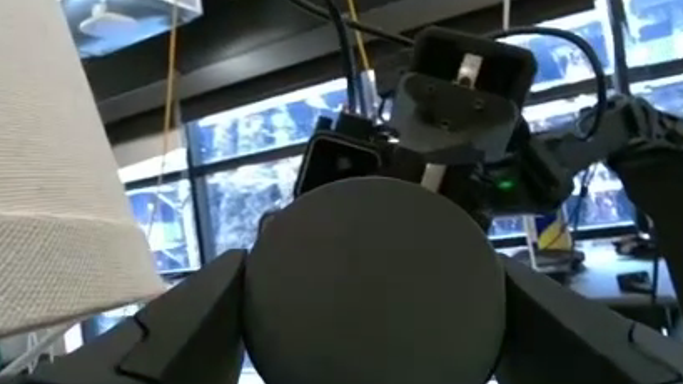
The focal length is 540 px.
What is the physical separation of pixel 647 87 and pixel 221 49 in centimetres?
270.7

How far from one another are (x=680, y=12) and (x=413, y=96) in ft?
10.957

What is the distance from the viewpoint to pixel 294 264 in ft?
0.301

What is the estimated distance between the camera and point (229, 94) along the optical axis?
407.7cm

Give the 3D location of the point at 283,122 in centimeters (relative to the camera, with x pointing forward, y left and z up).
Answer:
(395.7, 43.7, 51.1)

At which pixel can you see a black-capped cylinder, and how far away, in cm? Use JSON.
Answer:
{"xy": [374, 313], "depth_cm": 8.9}

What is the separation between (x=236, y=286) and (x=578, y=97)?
3.414m

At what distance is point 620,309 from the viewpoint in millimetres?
1039

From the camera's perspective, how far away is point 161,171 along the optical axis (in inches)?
169.20

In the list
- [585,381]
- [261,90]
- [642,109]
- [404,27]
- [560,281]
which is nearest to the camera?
[585,381]

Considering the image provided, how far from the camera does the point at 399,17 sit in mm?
3397

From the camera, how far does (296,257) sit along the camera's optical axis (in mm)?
92

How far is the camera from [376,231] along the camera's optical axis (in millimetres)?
94

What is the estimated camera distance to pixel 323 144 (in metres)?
0.318

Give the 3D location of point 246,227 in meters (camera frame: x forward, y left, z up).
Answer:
(4.179, 0.746, -0.277)

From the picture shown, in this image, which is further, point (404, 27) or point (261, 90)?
point (261, 90)

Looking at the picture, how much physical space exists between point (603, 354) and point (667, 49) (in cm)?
348.3

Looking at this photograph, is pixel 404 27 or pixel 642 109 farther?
pixel 404 27
